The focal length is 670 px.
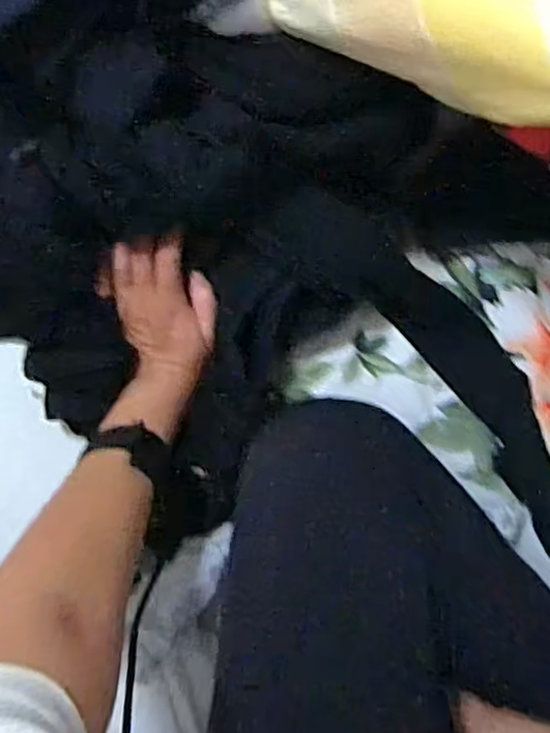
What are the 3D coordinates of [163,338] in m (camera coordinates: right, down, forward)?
(-0.087, -0.026, 0.545)

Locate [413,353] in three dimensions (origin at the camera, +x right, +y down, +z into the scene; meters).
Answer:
(0.115, -0.014, 0.557)

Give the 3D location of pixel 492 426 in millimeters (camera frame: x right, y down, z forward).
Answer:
(178, 44, 560)

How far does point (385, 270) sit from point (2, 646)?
1.186ft

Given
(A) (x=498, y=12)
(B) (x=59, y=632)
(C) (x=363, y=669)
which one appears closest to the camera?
(A) (x=498, y=12)

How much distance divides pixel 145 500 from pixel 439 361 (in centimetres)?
25.4

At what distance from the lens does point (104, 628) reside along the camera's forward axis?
40.5cm

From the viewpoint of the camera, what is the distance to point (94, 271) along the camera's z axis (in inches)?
20.92

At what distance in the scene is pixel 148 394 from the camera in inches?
21.52

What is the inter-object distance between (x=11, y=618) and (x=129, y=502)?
0.327ft

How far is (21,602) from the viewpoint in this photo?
1.276ft

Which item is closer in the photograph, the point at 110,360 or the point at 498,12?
the point at 498,12

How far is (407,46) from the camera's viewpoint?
13.26 inches

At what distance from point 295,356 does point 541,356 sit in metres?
0.200

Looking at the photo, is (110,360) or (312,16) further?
(110,360)

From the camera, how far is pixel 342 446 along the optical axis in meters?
0.565

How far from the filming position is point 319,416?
0.567 meters

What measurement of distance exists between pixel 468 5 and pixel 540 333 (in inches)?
12.29

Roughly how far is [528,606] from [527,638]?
0.021m

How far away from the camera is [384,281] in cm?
55.9

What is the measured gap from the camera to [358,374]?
564mm

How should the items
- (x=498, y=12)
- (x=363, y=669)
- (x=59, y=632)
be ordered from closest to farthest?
(x=498, y=12) < (x=59, y=632) < (x=363, y=669)
